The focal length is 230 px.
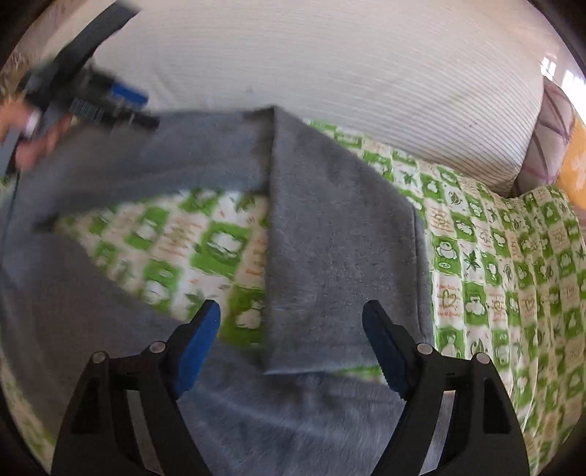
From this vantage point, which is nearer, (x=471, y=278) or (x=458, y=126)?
(x=471, y=278)

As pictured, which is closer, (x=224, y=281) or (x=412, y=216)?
(x=224, y=281)

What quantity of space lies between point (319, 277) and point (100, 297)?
0.178 m

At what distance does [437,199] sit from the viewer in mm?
218

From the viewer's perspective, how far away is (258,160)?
0.728 feet

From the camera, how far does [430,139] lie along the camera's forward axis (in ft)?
1.032

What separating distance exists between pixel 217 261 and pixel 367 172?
165 millimetres

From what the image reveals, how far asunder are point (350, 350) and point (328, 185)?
0.142 metres

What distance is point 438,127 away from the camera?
0.294 m

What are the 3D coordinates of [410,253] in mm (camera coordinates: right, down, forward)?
(97, 9, 164)

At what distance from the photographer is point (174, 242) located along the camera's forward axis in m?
0.168

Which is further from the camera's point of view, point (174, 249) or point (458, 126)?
point (458, 126)

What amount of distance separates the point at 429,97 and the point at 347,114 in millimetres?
152

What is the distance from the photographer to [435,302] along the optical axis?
0.149 meters

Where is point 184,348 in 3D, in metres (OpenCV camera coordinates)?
(-0.038, 0.039, 0.069)

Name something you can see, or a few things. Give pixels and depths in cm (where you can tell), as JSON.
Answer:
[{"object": "striped white pillow", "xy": [330, 73], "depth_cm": 28.4}, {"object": "green-patterned bedsheet", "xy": [494, 274]}]

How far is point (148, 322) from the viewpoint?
128 millimetres

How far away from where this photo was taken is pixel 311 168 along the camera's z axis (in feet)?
0.696
